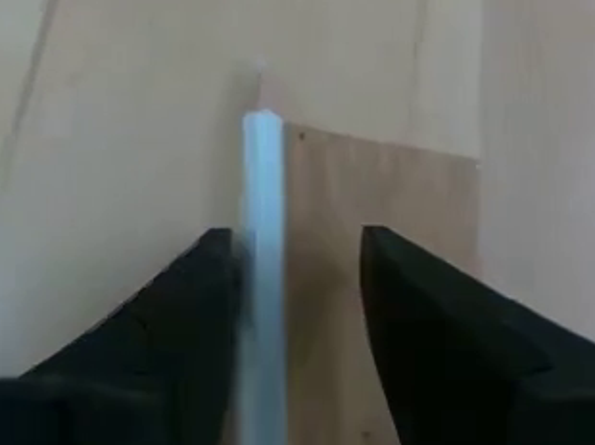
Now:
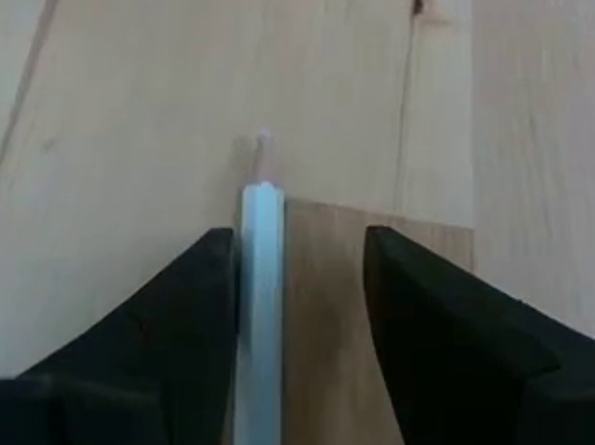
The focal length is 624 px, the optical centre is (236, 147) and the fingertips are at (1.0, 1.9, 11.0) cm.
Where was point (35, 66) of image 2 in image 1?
[57, 3]
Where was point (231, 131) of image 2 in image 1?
[244, 65]
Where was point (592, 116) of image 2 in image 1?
[593, 58]
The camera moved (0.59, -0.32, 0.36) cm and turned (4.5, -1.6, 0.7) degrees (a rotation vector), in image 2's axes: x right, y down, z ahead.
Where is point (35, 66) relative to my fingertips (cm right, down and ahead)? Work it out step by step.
Match in image 1: (57, 3)
Lens distortion: small
Corrected for the turn = (57, 3) rotated by (-4.5, 1.6, -0.7) degrees = (77, 57)
Parallax in x = 77 - 35 = 42 px
Pixels from centre = 77 - 236 = -159 px
Depth = (focal length × move right - pixels from centre × move ahead) / parallax = (624 × 0.59 - (-159) × 0.36) / 42 = (368.16 - (-57.24)) / 42 = 425.4 / 42 = 10.1 cm
Right of the camera = (x - centre x) × depth / focal length = (35 - 236) × 10.1 / 624 = -3.3 cm
Down from the camera = (y - centre y) × depth / focal length = (66 - 147) × 10.1 / 624 = -1.3 cm
From the fingertips = (right, down, depth) - fingertips = (-3.3, -1.3, 10.1) - (1.0, 1.9, 11.0) = (-4.3, -3.2, -0.9) cm
Between the fingers? no
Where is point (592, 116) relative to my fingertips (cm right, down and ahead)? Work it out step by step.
Match in image 1: (593, 58)
Lens distortion: small
Corrected for the turn = (593, 58) rotated by (-4.5, 1.6, -0.7) degrees = (613, 102)
Parallax in x = 613 - 592 = 21 px
Pixels from centre = 613 - 236 = 377 px
Depth = (focal length × move right - pixels from centre × move ahead) / parallax = (624 × 0.59 - 377 × 0.36) / 21 = (368.16 - 135.72) / 21 = 232.44 / 21 = 11.1 cm
Right of the camera = (x - centre x) × depth / focal length = (592 - 236) × 11.1 / 624 = 6.3 cm
Down from the camera = (y - centre y) × depth / focal length = (116 - 147) × 11.1 / 624 = -0.6 cm
From the fingertips = (right, down, depth) - fingertips = (6.3, -0.6, 11.1) - (1.0, 1.9, 11.0) = (5.3, -2.5, 0.1) cm
Between the fingers? no
